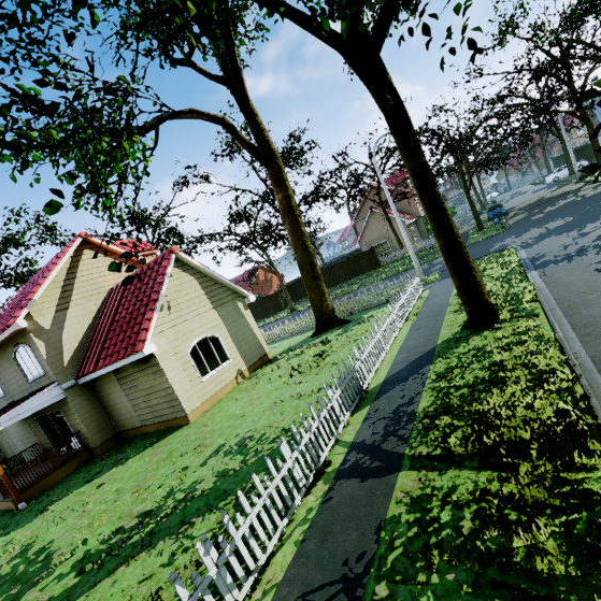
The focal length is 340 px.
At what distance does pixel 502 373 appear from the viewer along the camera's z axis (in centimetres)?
678

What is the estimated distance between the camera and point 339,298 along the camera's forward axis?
30746mm

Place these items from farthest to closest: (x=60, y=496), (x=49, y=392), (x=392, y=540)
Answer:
1. (x=49, y=392)
2. (x=60, y=496)
3. (x=392, y=540)

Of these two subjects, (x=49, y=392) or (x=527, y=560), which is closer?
(x=527, y=560)

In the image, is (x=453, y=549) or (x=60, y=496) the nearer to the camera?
(x=453, y=549)

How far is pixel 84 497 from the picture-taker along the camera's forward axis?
10087 millimetres

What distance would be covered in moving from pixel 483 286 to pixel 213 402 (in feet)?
35.7

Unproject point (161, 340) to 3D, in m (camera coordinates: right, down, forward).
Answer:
(-5.30, 1.55, 13.21)

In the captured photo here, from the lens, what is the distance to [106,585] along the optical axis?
578 cm

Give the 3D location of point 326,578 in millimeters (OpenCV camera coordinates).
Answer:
(324, 3491, 4132)

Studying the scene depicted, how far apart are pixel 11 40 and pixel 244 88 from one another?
11.4 meters

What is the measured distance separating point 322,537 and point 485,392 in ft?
13.3

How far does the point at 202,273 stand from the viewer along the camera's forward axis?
16109mm

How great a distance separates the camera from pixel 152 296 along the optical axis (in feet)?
44.5

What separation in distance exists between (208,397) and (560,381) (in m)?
11.9

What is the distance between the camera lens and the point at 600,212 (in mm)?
17183

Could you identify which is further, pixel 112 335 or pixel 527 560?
pixel 112 335

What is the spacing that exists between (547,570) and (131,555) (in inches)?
267

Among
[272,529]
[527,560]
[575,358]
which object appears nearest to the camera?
[527,560]

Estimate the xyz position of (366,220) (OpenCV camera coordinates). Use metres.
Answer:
(7.79, -9.33, 41.09)

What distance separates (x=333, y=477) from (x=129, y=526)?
4988mm

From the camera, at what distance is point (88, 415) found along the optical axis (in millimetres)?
14836

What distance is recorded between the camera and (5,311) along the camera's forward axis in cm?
1739
